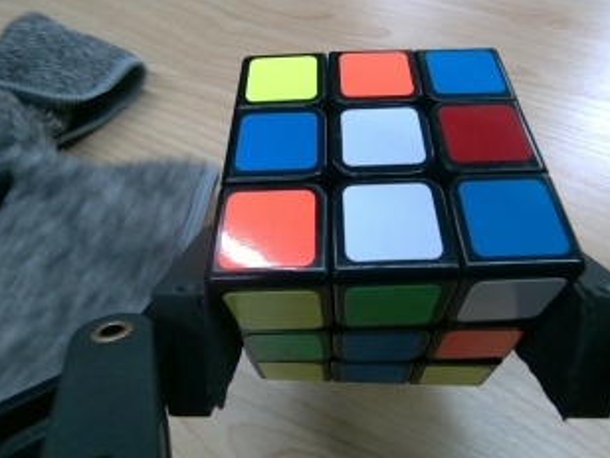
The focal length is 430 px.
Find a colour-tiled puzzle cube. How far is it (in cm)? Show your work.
Pixel: (395, 248)
Edges: (218, 216), (565, 216)
Size in pixels = 565 − 218 = 347 px
Actual size ≈ 5.7 cm
Distance = focal length × actual size / size in pixels = 430 × 5.7 / 347 = 7.1 cm
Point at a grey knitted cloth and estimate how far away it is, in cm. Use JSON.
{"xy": [34, 270], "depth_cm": 16.0}
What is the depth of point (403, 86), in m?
0.088
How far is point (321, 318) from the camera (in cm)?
7.5
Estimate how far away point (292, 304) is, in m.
0.071
